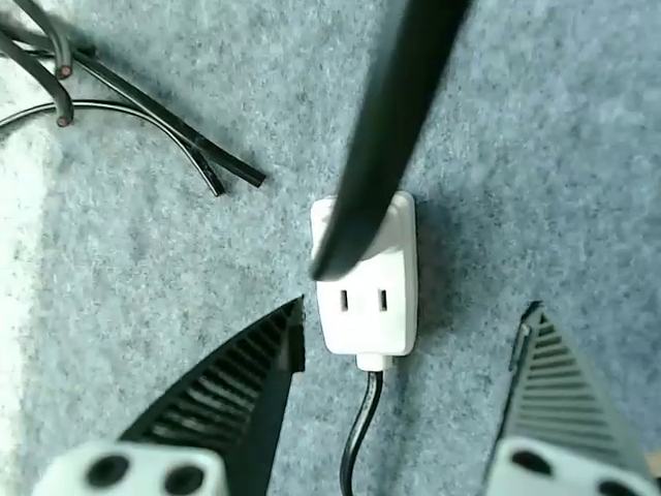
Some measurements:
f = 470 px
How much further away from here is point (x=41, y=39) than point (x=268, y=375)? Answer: Around 6.9 cm.
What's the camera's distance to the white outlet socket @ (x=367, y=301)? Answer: Around 13.8 cm.
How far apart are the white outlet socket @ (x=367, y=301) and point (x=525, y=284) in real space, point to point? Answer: Around 4.9 cm.
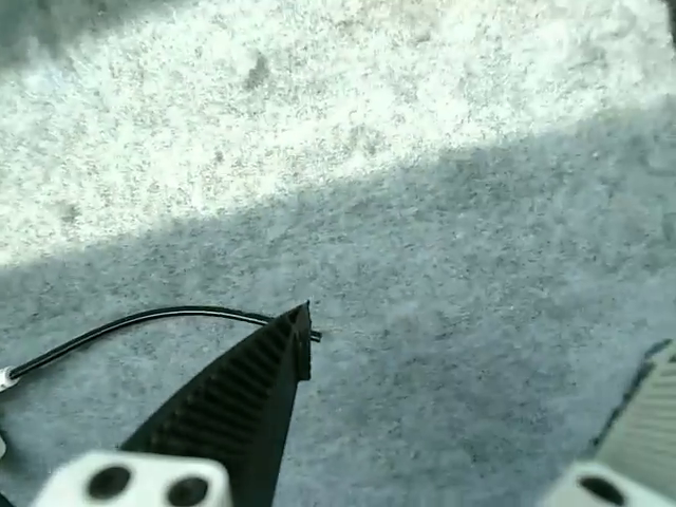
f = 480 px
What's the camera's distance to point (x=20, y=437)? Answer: Around 22.1 cm.
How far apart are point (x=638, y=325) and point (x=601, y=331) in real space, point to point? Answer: Around 1.4 cm.
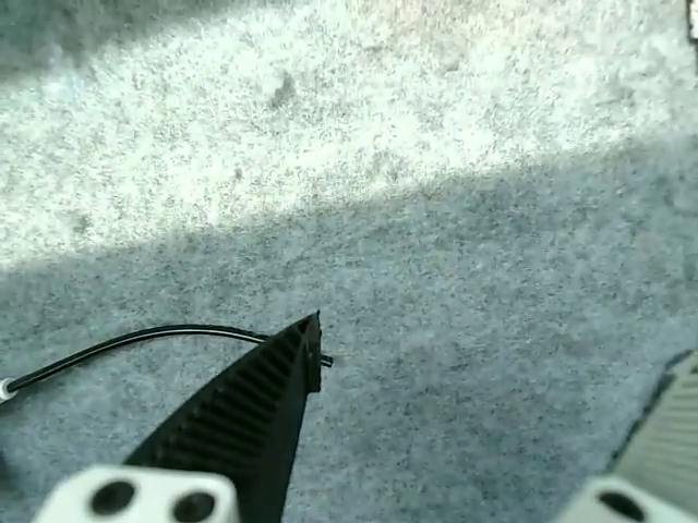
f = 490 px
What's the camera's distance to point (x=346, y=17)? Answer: Around 14.6 cm.
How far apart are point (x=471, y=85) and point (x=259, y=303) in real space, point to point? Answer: Around 10.6 cm.
